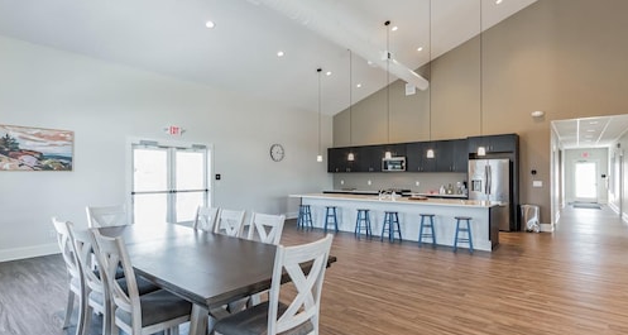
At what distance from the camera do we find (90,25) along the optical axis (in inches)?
202

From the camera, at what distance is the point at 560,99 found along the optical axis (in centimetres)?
710

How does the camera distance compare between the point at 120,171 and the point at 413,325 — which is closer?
the point at 413,325

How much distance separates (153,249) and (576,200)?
1888 centimetres

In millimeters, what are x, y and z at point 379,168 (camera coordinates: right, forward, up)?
(1897, 9532, -58)

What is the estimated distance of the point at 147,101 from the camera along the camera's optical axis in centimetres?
653

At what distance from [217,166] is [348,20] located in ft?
13.7

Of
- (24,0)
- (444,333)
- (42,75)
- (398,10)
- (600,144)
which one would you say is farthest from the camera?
(600,144)

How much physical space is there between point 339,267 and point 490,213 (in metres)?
2.78

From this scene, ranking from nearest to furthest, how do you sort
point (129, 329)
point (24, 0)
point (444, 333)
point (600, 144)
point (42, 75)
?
point (129, 329) → point (444, 333) → point (24, 0) → point (42, 75) → point (600, 144)

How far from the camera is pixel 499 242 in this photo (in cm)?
620

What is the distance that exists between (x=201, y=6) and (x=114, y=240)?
4405 millimetres

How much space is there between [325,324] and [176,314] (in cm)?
130

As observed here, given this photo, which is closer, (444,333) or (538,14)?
(444,333)

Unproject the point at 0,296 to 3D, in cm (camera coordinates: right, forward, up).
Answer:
(-337, 352, -139)

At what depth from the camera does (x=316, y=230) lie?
7764 millimetres

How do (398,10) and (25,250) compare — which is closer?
(25,250)

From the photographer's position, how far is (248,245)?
2.67 m

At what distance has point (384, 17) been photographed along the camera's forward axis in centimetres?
643

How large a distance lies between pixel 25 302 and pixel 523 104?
921 cm

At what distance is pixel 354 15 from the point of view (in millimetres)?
6214

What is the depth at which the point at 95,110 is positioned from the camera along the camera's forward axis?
5.86 metres

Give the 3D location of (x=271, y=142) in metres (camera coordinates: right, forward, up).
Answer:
(-1.15, 8.95, 0.66)
